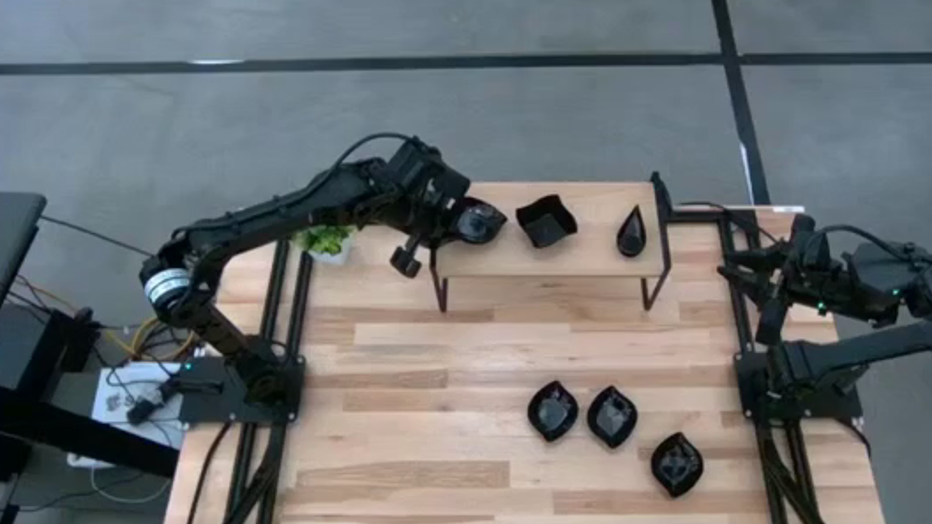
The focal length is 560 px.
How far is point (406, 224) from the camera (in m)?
0.844
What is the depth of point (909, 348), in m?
0.850
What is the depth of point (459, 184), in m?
0.874
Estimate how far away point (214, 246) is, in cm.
66.2
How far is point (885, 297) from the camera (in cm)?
62.4
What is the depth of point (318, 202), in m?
0.723
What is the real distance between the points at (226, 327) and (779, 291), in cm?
75.0
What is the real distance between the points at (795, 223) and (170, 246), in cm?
80.2
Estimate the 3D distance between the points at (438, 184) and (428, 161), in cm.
11.5
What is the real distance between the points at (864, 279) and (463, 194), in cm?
55.4
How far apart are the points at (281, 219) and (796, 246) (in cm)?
63.1
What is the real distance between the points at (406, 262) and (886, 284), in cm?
64.4
